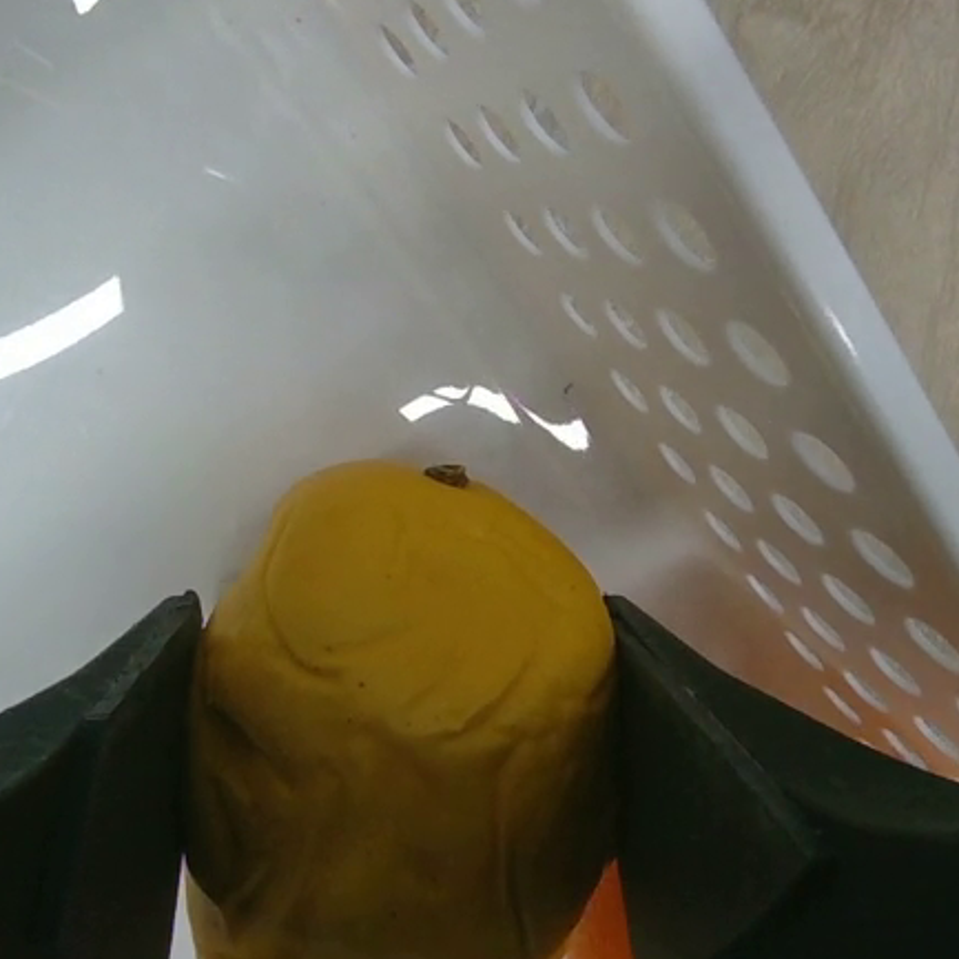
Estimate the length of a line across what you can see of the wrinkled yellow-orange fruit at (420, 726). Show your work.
Physical size ≈ 5.3 cm
Endpoints: (189, 726), (610, 726)
Size in the image = 610 - 189 = 421 px
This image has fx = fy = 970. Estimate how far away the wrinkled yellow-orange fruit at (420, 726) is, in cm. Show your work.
Distance from the camera = focal length · physical size / size in the image = 970 · 5.3 / 421 = 12.2 cm
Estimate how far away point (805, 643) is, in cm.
16.5
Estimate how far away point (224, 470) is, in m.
0.159
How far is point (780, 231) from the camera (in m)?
0.080
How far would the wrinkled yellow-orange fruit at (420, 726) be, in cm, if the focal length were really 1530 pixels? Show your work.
Distance from the camera = focal length · physical size / size in the image = 1530 · 5.3 / 421 = 19.3 cm
